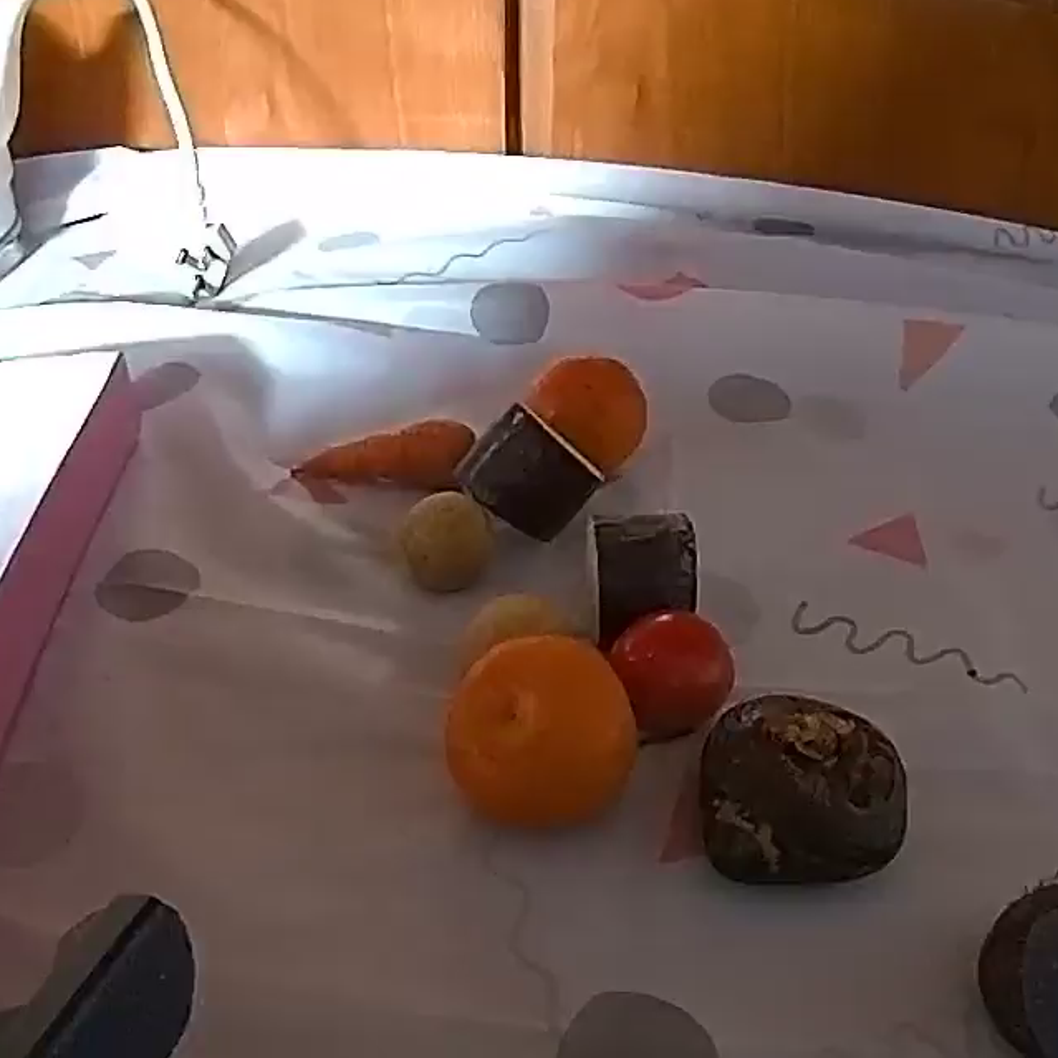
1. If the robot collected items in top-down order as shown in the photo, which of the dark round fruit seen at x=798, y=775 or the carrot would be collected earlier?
the carrot
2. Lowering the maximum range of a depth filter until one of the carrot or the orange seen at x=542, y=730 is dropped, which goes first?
the carrot
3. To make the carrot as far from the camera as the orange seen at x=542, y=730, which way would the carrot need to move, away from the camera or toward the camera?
toward the camera
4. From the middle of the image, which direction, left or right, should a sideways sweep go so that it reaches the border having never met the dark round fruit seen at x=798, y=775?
left
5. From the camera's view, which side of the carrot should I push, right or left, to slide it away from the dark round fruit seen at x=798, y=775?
right
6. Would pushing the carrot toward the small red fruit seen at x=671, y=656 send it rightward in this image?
yes
